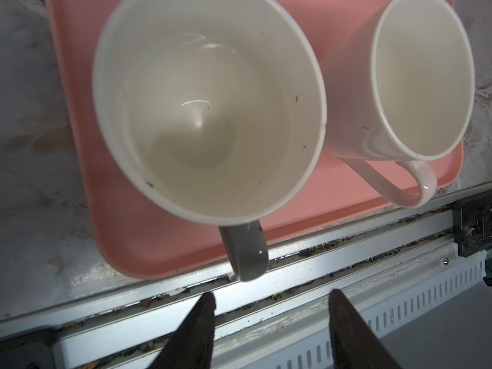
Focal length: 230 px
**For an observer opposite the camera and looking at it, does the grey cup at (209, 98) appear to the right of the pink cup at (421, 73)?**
Yes.

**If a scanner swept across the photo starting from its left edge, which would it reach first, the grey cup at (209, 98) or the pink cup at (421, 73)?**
The grey cup.

